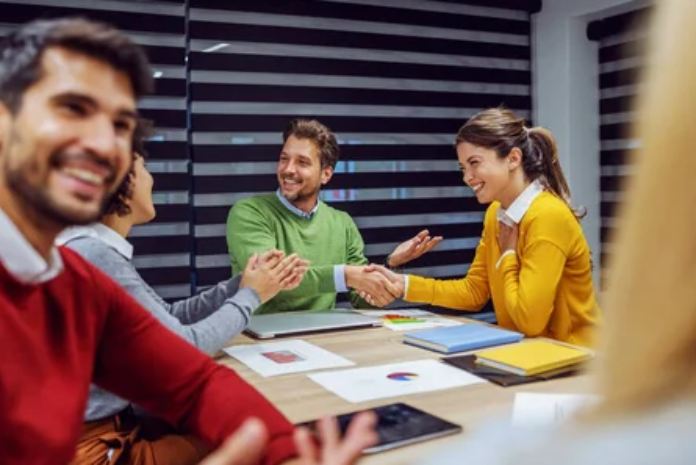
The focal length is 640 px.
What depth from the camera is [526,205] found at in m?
2.49

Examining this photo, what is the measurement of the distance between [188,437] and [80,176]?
0.89 meters

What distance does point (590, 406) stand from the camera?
494 millimetres

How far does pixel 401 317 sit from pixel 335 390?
1039 mm

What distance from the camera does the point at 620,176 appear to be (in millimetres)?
4204

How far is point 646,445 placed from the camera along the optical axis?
1.41 ft

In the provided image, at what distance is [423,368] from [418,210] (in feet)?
7.85

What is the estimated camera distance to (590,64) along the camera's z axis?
4.29 metres

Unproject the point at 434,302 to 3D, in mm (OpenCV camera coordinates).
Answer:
(395, 323, 2964)

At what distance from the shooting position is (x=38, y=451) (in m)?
0.94

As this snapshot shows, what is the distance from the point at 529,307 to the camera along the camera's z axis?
2271mm

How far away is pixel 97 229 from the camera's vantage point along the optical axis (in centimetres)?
183

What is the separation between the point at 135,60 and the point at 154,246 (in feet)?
8.18

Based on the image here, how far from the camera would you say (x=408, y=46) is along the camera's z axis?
404 centimetres

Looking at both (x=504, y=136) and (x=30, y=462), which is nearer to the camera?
(x=30, y=462)

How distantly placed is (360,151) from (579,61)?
5.32ft

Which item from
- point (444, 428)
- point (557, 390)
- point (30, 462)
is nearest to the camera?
point (30, 462)

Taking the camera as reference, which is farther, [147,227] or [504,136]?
[147,227]

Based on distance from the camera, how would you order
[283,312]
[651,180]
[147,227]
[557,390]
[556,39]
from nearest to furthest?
[651,180]
[557,390]
[283,312]
[147,227]
[556,39]

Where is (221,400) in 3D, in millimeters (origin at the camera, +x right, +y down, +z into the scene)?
(-257, 339, 1298)

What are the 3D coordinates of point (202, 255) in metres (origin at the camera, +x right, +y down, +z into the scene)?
(-0.80, 0.13, 3.51)

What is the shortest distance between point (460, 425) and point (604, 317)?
0.91 meters
